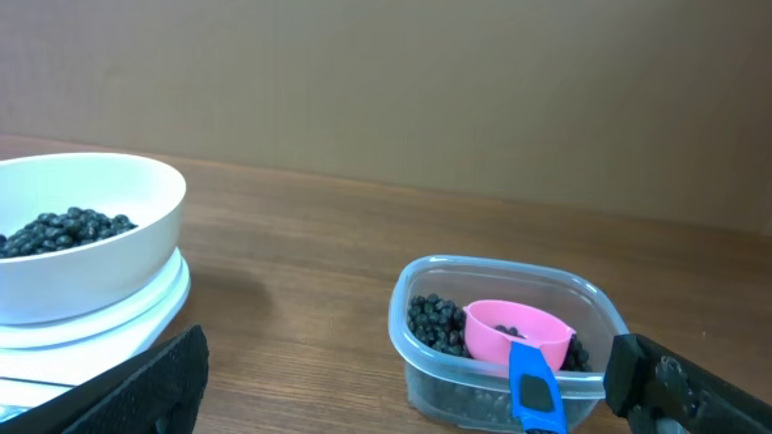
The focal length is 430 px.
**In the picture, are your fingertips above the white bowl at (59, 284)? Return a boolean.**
False.

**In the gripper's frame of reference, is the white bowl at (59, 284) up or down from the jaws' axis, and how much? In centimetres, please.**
Go 8 centimetres down.

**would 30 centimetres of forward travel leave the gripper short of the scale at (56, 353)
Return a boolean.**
false

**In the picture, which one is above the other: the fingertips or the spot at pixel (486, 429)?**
In the picture, the fingertips are above the spot at pixel (486, 429).

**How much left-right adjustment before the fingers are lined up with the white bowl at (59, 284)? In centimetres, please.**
My estimate is 21 centimetres to the left.

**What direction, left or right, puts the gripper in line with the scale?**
The scale? left.

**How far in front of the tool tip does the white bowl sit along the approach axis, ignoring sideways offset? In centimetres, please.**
13 centimetres along the approach axis.

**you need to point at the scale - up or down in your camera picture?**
In the picture, down.

